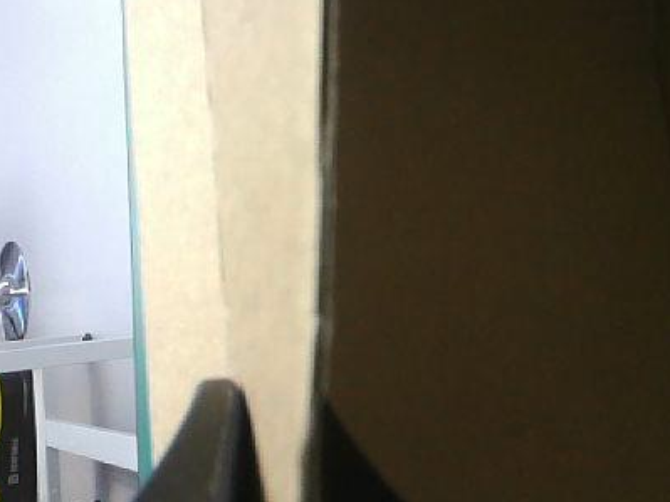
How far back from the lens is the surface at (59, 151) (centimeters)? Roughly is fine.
Looks like 273 cm.

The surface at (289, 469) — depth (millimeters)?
I'd estimate 90 mm.

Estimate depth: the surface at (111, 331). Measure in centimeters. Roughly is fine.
About 248 cm from the camera.

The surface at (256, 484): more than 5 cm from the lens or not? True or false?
true

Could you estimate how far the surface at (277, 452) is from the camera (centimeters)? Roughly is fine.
It's 9 cm away.

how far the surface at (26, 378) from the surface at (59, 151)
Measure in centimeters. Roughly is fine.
Roughly 76 cm.

